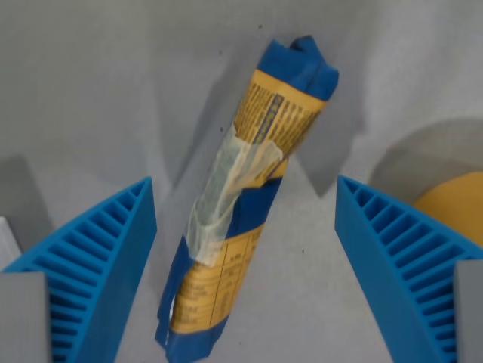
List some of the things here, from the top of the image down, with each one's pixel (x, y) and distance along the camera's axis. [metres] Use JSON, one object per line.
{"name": "blue and yellow wrapper", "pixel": [287, 89], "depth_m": 0.164}
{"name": "yellow round object", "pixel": [457, 203], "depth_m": 0.197}
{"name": "white plastic object", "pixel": [10, 250], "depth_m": 0.220}

